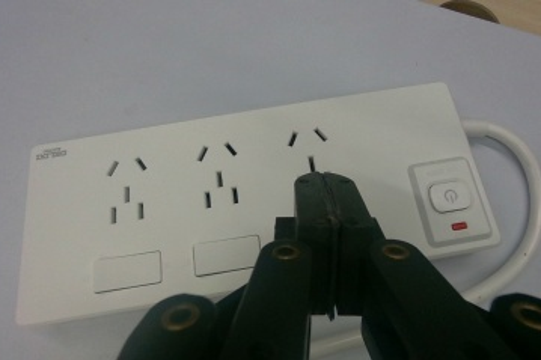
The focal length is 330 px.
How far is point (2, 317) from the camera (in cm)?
16.1
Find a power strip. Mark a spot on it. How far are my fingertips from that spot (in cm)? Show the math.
Where the fingertips would meet: at (318, 205), depth ≈ 11.2 cm
Power strip: at (157, 199), depth ≈ 15.1 cm
Forward = object depth − fingertip depth = 15.1 − 11.2 = 3.9 cm
Right of the fingertips ≈ -7.1 cm
Down from the fingertips ≈ 0.0 cm
Total distance = √(forward² + right² + down²) = √(3.9² + (-7.1)² + 0.0²) = 8.1 cm
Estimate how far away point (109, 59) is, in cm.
20.5
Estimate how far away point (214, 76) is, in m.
0.199
